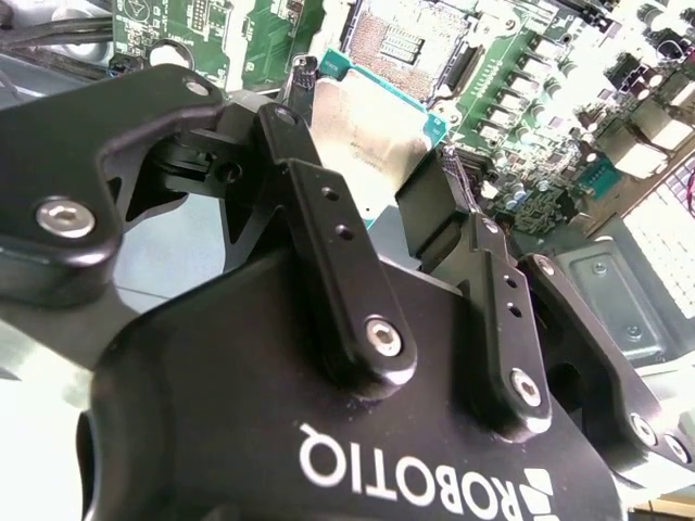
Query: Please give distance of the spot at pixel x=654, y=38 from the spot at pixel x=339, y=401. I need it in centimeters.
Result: 25.7cm
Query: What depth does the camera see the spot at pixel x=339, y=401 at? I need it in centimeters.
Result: 6.6cm
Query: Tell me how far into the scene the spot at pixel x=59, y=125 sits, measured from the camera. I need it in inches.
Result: 3.0in
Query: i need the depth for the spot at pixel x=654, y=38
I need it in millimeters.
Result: 217mm
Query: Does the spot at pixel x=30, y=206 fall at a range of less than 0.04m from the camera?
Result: no
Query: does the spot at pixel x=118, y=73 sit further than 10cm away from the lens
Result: yes
